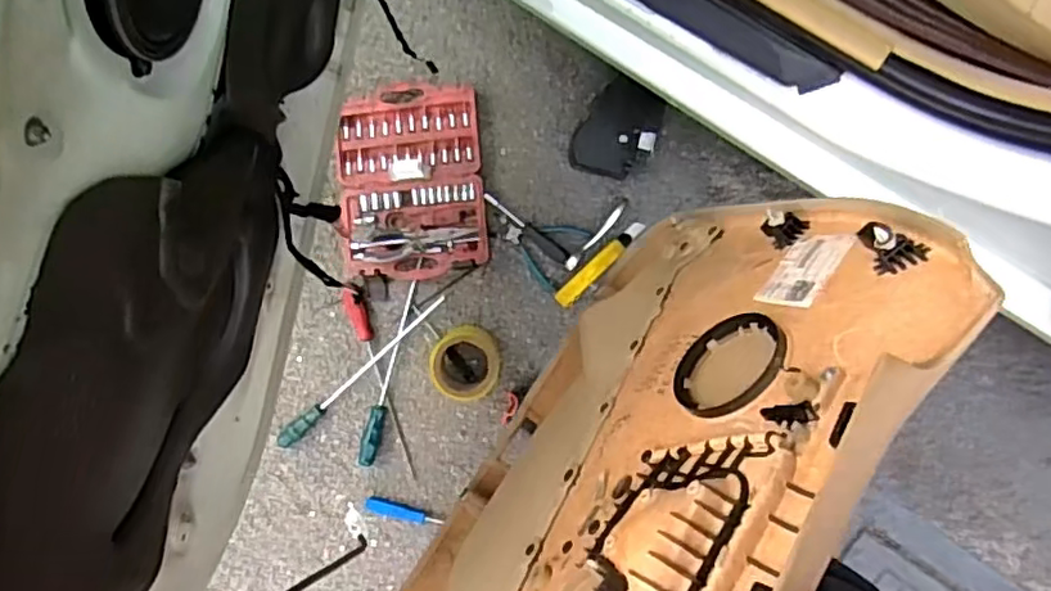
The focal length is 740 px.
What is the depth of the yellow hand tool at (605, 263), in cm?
118.5
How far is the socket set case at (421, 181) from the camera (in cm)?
122.0
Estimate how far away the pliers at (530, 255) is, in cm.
120.5
